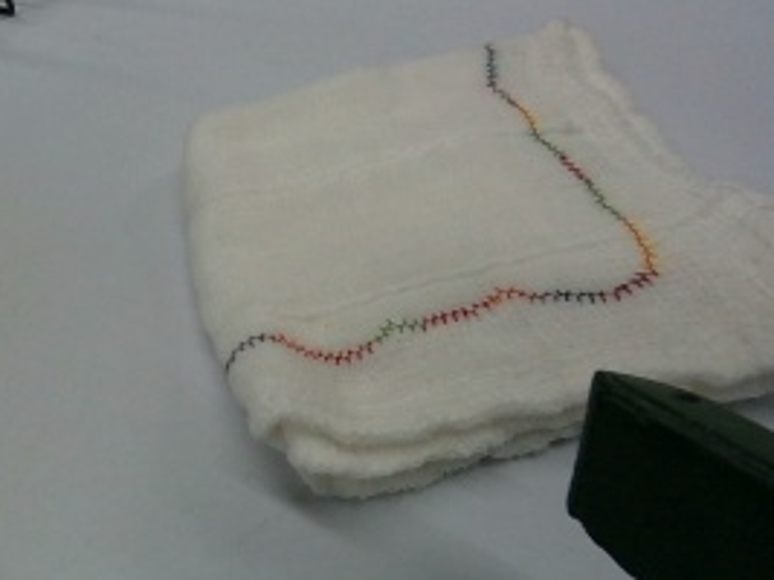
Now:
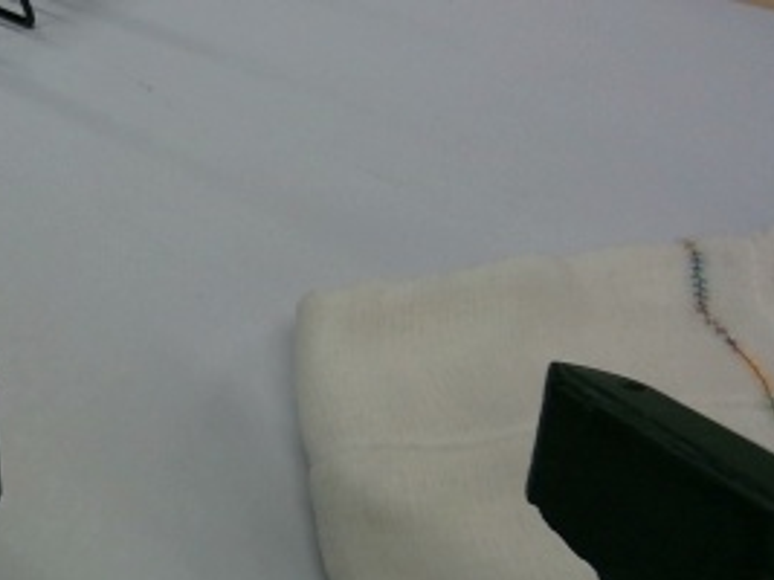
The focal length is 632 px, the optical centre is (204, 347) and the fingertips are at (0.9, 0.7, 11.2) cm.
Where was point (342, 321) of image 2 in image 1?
[212, 131]
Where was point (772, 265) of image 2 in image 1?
[547, 47]
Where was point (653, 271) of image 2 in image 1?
[457, 66]
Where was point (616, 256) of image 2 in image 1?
[429, 63]
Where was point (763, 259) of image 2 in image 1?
[541, 45]
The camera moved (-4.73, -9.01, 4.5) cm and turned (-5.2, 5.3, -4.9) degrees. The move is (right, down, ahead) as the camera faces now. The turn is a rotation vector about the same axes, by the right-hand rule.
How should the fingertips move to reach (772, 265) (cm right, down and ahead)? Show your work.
In image 1: (547, 47)
Lens distortion: small
With the camera's turn undone = (547, 47) rotated by (5.2, -5.3, 4.9) degrees = (514, 18)
Shift in x = 514 - 772 = -258 px
Pixels from centre = 514 - 204 = 310 px
Depth = (focal length * move right - pixels from centre * move ahead) / shift = (632 * (-4.73) - 310 * 4.5) / (-258) = (-2989.36 - 1395) / (-258) = -4384.36 / (-258) = 17.0 cm
Right of the camera = (x - centre x) * depth / focal length = (772 - 204) * 17.0 / 632 = 15.3 cm
Down from the camera = (y - centre y) * depth / focal length = (265 - 347) * 17.0 / 632 = -2.2 cm
From the fingertips = (right, down, depth) - fingertips = (15.3, -2.2, 17.0) - (0.9, 0.7, 11.2) = (14.4, -2.9, 5.8) cm
Would the fingertips close on that exact spot? no
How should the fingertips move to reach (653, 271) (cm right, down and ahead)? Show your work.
In image 1: (457, 66)
Lens distortion: small
With the camera's turn undone = (457, 66) rotated by (5.2, -5.3, 4.9) degrees = (426, 26)
Shift in y = 26 - 271 = -245 px
Pixels from centre = 26 - 347 = -321 px
Depth = (focal length * move down - pixels from centre * move ahead) / shift = (632 * (-9.01) - (-321) * 4.5) / (-245) = (-5694.32 - (-1444.5)) / (-245) = -4249.82 / (-245) = 17.3 cm
Right of the camera = (x - centre x) * depth / focal length = (653 - 204) * 17.3 / 632 = 12.3 cm
Down from the camera = (y - centre y) * depth / focal length = (271 - 347) * 17.3 / 632 = -2.1 cm
From the fingertips = (right, down, depth) - fingertips = (12.3, -2.1, 17.3) - (0.9, 0.7, 11.2) = (11.4, -2.8, 6.1) cm
Would the fingertips close on that exact spot? no
